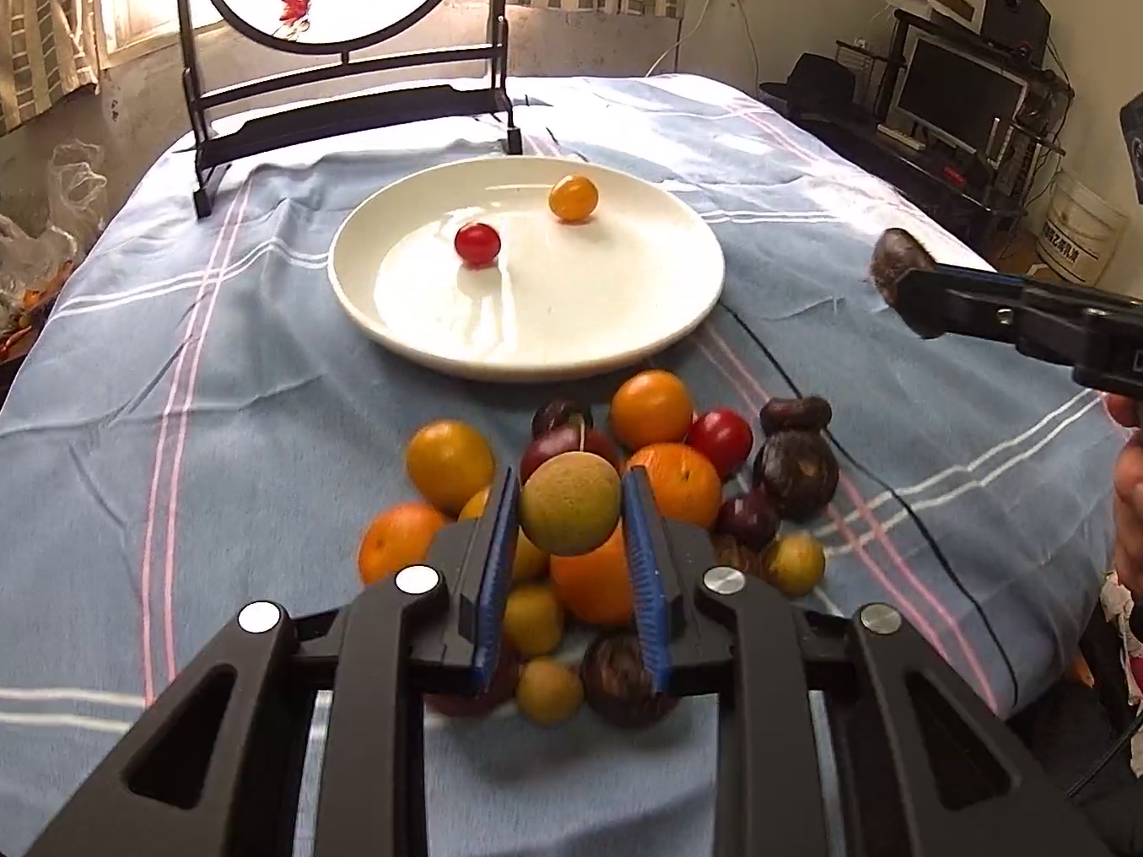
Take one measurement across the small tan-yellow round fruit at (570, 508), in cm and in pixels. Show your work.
Actual size: about 2.5 cm
Opposite edges: (570, 451), (570, 557)
Size in pixels = 557 - 451 = 106 px
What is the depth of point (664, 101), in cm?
72.3
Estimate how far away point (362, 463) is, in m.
0.23
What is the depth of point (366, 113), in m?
0.49
